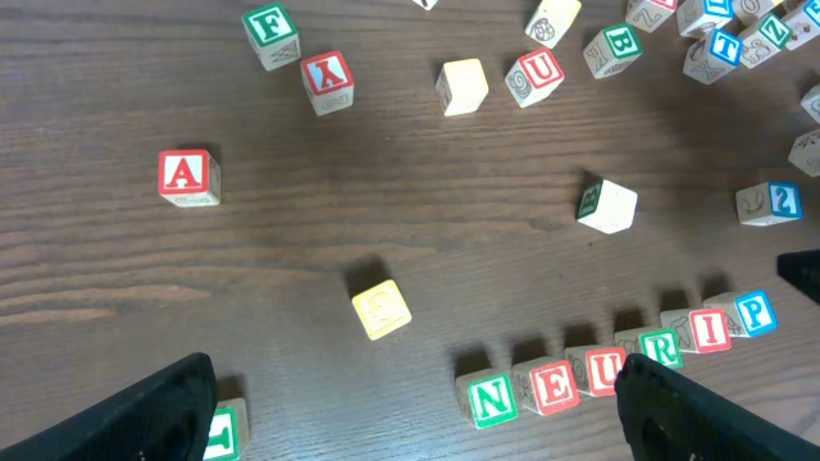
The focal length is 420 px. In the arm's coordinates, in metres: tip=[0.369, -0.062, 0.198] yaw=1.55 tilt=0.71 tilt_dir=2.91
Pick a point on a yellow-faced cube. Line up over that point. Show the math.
Yellow-faced cube: at (382, 311)
Spot straight below the gripper: (358, 346)
Offset right in the picture ≈ 0.013 m
Offset up in the picture ≈ 0.022 m
Picture right, in the arm's axes = (cos(yaw), sin(yaw)) = (cos(1.55), sin(1.55)) = (0.021, 1.000)
Picture up, in the arm's axes = (-sin(yaw), cos(yaw)) = (-1.000, 0.021)
Move = offset right · picture right + offset up · picture up = 0.013 · (0.021, 1.000) + 0.022 · (-1.000, 0.021) = (-0.022, 0.013) m
Goal = tip + move = (0.369, -0.062) + (-0.022, 0.013) = (0.347, -0.049) m
Length of the move = √((-0.022)² + 0.013²) = 0.026 m
Lined up to begin with (within 0.02 m)? 0.026 ≥ 0.02, so no
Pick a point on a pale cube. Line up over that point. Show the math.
Pale cube: at (610, 200)
Spot straight below the gripper: (358, 346)
Offset right in the picture ≈ 0.184 m
Offset up in the picture ≈ 0.108 m
Picture right, in the arm's axes = (cos(yaw), sin(yaw)) = (cos(1.55), sin(1.55)) = (0.021, 1.000)
Picture up, in the arm's axes = (-sin(yaw), cos(yaw)) = (-1.000, 0.021)
Move = offset right · picture right + offset up · picture up = 0.184 · (0.021, 1.000) + 0.108 · (-1.000, 0.021) = (-0.104, 0.186) m
Goal = tip + move = (0.369, -0.062) + (-0.104, 0.186) = (0.265, 0.124) m
Length of the move = √((-0.104)² + 0.186²) = 0.213 m
Lined up to begin with (within 0.02 m)? 0.213 ≥ 0.02, so no
